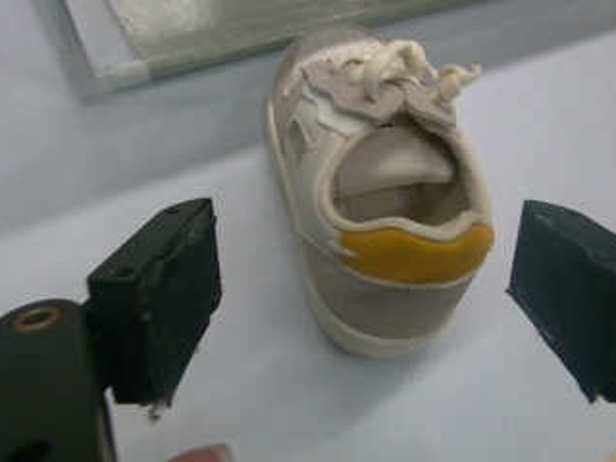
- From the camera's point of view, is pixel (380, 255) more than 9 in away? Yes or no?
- No
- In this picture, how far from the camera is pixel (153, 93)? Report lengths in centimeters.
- About 21.8 cm
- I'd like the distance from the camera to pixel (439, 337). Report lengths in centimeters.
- About 17.3 cm
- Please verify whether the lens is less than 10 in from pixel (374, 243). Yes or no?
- Yes
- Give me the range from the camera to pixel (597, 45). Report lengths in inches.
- About 11.4 in
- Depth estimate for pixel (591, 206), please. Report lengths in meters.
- About 0.216 m
